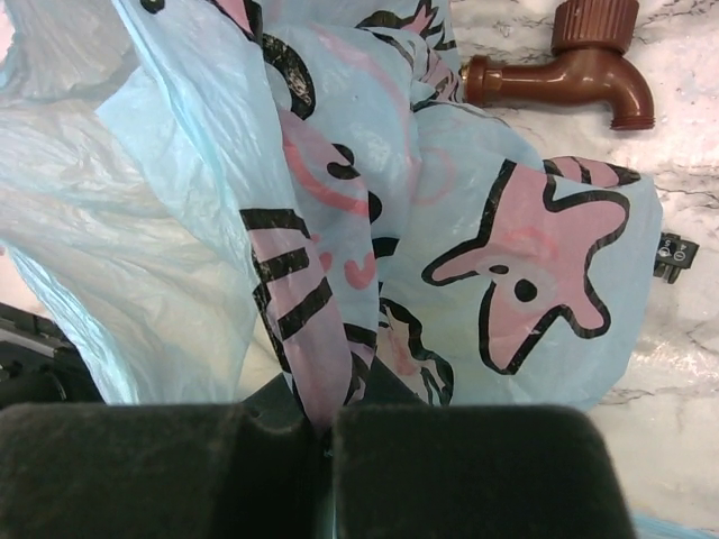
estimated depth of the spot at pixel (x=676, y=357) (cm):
24
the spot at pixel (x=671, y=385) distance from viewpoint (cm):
25
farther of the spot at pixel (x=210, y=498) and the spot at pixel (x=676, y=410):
spot at pixel (x=676, y=410)
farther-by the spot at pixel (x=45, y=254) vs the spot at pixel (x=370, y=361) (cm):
9
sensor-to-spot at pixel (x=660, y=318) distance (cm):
24
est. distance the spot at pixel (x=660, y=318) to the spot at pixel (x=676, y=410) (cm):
5
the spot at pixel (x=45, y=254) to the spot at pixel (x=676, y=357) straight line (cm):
32
